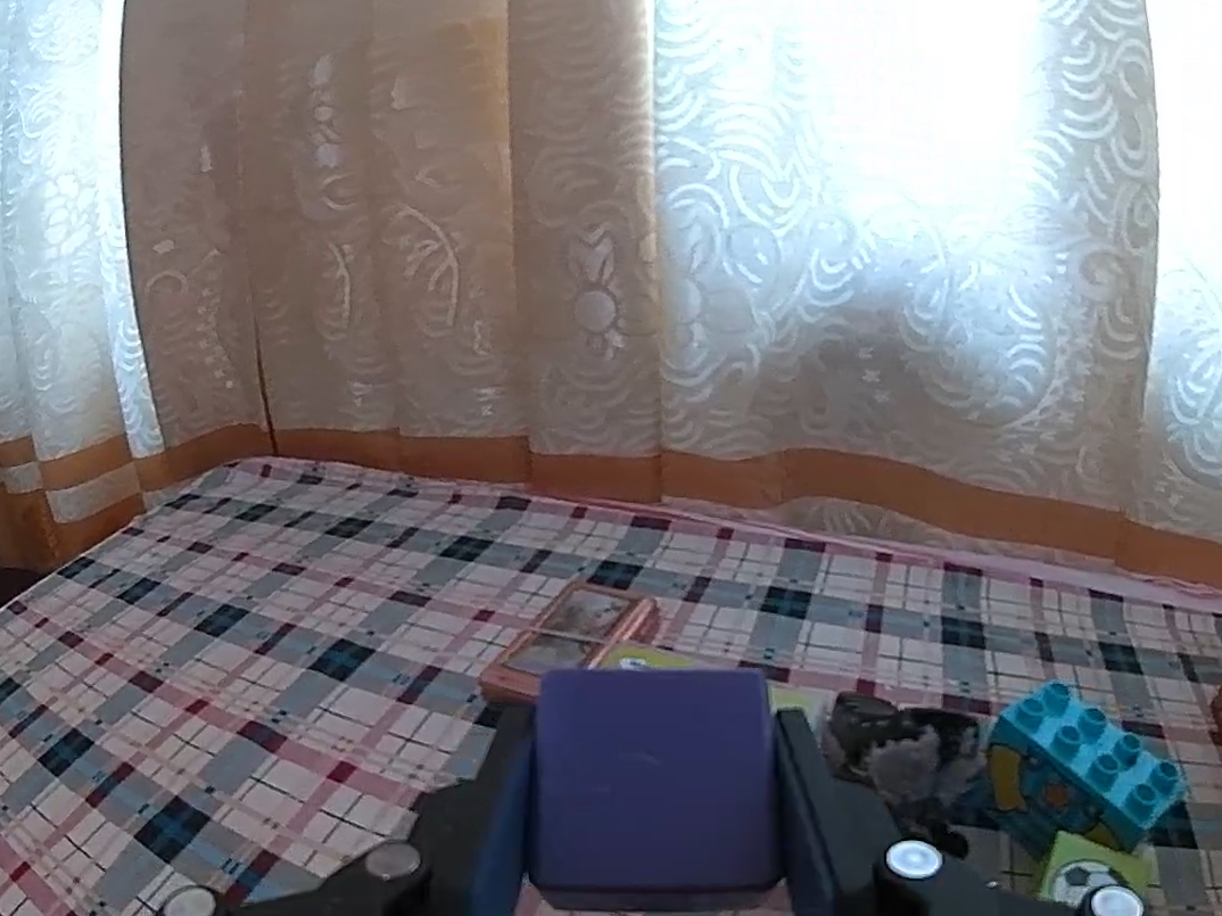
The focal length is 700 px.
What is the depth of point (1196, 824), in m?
0.184
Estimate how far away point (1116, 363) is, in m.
0.288
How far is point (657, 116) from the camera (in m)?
0.291
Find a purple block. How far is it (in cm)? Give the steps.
Location: (657, 806)
Edges: (534, 789), (775, 789)
Size in the image = 775 - 534 = 241 px
Actual size ≈ 3.7 cm
Distance = focal length * actual size / size in the image = 700 * 3.7 / 241 = 10.7 cm
